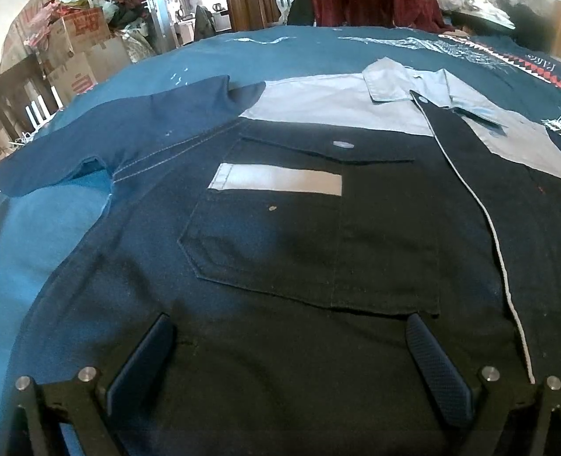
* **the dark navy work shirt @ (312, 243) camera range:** 0.120 meters
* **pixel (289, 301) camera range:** 0.102 meters
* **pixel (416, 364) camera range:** 0.079 meters
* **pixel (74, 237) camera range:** 0.139 meters
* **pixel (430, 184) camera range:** 0.146 meters
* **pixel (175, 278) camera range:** 0.112 meters
